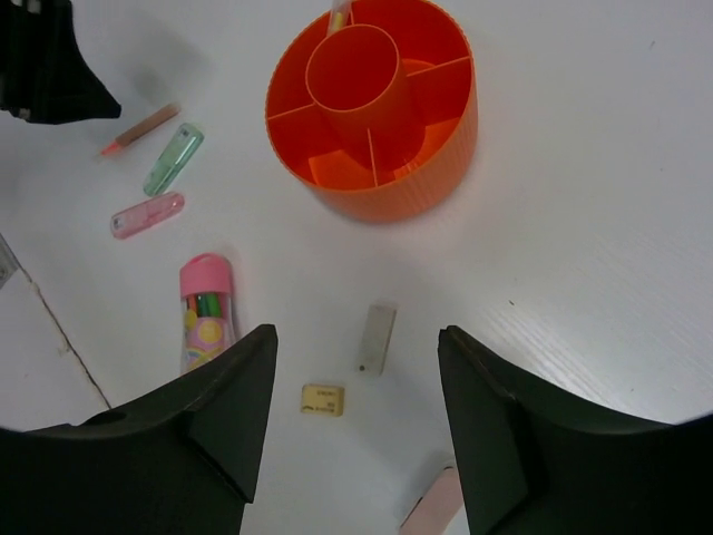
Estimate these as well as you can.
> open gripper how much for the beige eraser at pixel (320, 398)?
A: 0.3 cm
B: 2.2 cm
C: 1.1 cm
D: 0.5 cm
B: 2.2 cm
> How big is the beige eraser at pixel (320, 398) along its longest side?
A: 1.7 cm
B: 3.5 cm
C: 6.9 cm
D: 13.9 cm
B: 3.5 cm
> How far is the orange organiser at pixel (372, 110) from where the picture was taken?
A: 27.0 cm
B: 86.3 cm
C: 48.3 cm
A: 27.0 cm
